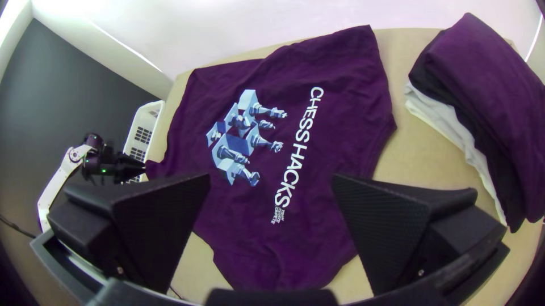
| camera-to-pixel (214, 251) distance (centimeters) | 33.2 |
| pixel (280, 103) range from camera (centimeters) | 40.5 |
| camera-nearest of pixel (347, 87) and pixel (361, 267) | pixel (361, 267) |
| farthest of pixel (306, 287) and pixel (170, 224) | pixel (306, 287) |
| depth reading for pixel (165, 189) (centimeters) | 6.3 |
| line length pixel (214, 251) to pixel (361, 267) (centimeters) | 28.3 |
